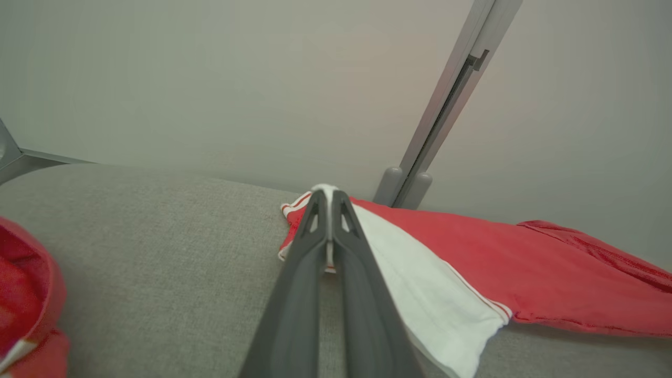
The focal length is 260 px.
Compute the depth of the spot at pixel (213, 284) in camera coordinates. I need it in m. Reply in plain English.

Measured from the camera, the spot at pixel (213, 284) is 0.181 m away.

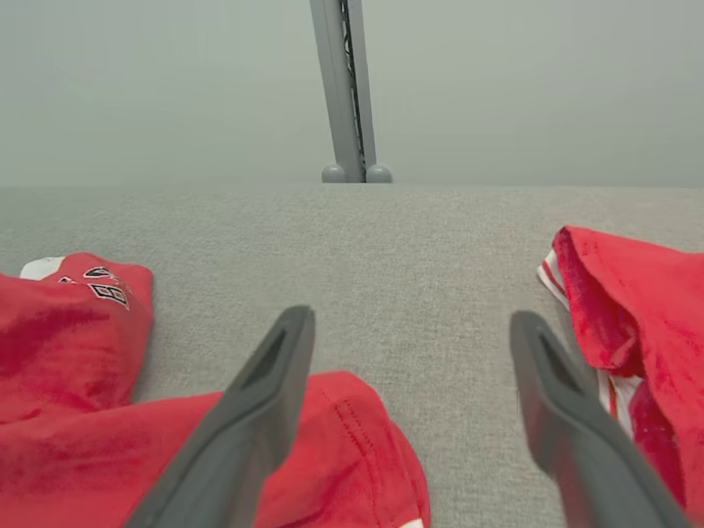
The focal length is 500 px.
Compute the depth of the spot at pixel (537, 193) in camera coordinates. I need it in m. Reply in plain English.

Measured from the camera, the spot at pixel (537, 193) is 0.420 m away.

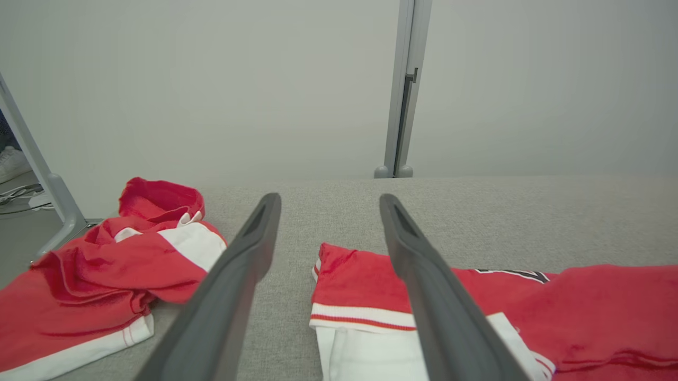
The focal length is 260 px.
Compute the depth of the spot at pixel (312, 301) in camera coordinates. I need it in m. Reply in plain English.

Measured from the camera, the spot at pixel (312, 301) is 0.205 m away.

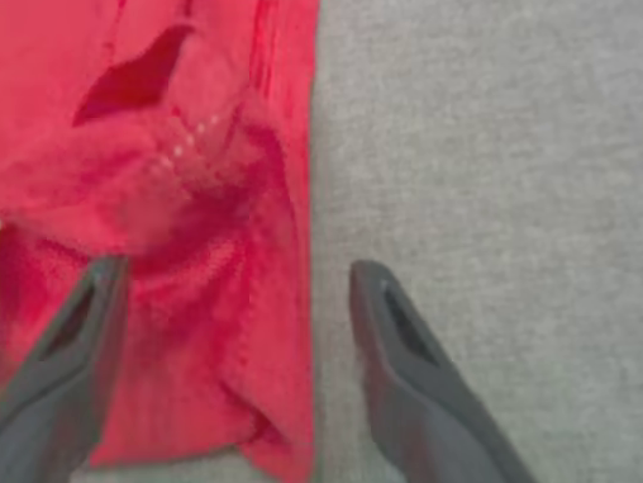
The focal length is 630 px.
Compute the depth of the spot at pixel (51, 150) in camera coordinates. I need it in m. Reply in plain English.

Measured from the camera, the spot at pixel (51, 150) is 0.118 m away.

